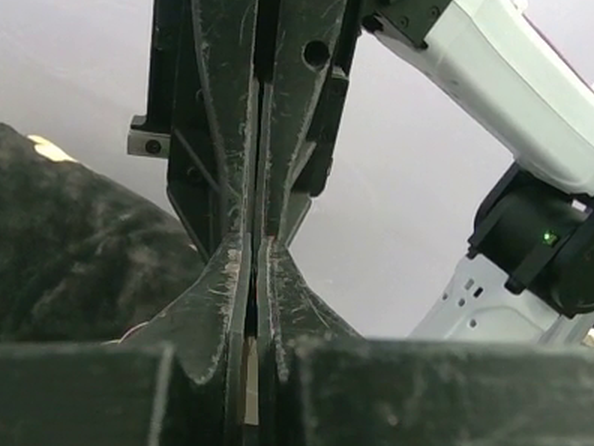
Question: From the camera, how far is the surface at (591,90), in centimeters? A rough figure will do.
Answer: 37cm

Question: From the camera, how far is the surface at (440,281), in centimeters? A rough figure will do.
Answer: 78cm

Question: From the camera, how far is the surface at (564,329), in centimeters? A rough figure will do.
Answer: 43cm

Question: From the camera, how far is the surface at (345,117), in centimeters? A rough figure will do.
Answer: 72cm

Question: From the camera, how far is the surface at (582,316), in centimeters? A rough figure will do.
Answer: 43cm

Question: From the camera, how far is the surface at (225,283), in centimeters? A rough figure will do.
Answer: 11cm

